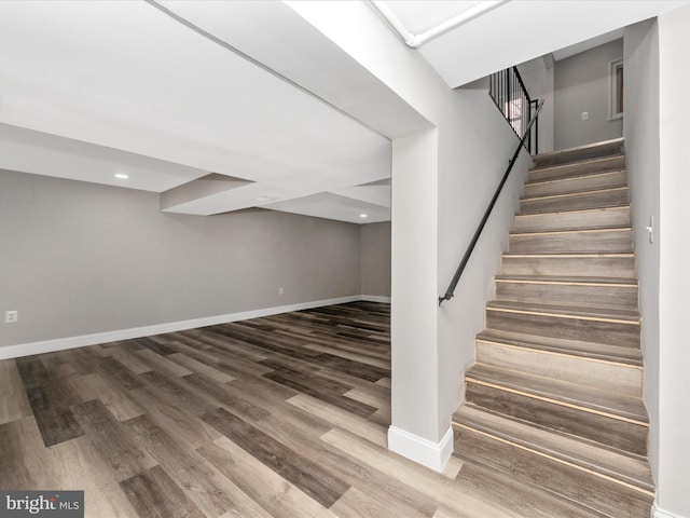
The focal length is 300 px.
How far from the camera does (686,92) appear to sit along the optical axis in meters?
1.21

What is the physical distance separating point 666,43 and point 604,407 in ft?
5.76

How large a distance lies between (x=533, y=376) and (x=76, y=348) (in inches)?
206

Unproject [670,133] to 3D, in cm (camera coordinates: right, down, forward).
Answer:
(136, -53, 124)

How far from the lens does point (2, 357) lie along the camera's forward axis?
3496mm

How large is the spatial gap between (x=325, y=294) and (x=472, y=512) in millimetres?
6043

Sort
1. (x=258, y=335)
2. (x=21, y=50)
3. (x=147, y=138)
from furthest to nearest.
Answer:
(x=258, y=335) > (x=147, y=138) > (x=21, y=50)

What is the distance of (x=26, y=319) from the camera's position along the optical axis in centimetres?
364

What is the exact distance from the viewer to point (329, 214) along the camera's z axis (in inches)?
246

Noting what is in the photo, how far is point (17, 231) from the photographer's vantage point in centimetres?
355

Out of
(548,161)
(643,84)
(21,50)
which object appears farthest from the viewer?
(548,161)

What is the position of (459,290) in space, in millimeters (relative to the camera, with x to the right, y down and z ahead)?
(769, 213, 1992)

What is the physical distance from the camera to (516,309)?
2.28 metres

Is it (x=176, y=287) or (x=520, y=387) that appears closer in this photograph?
(x=520, y=387)

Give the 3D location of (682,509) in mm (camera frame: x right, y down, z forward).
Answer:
(1375, 1020, 1210)

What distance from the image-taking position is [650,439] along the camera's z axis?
146cm

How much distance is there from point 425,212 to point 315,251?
218 inches

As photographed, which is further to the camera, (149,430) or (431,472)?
(149,430)

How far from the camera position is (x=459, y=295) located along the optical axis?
6.54 ft

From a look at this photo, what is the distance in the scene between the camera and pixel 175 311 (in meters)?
4.90

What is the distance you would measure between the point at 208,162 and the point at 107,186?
2778 millimetres

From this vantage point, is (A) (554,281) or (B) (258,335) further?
(B) (258,335)

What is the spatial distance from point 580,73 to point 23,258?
8.79 meters
